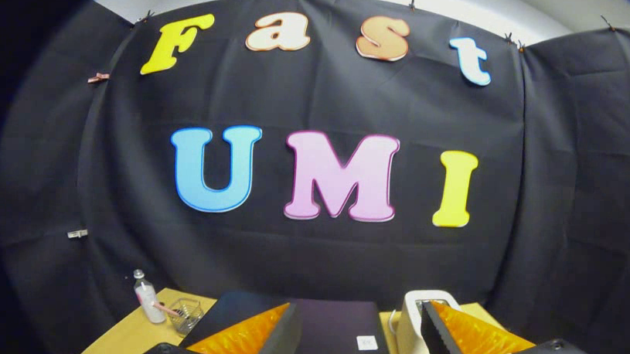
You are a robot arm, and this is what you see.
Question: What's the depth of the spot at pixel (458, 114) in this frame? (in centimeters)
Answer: 81.3 centimeters

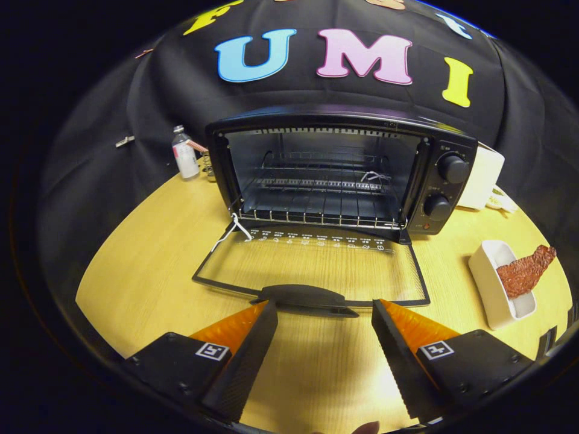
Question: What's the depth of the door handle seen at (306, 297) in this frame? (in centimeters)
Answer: 19.0 centimeters

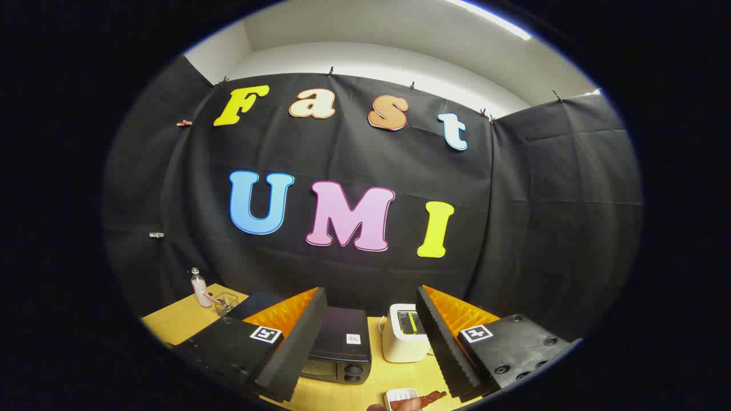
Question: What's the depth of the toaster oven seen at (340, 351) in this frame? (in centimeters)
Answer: 26.6 centimeters

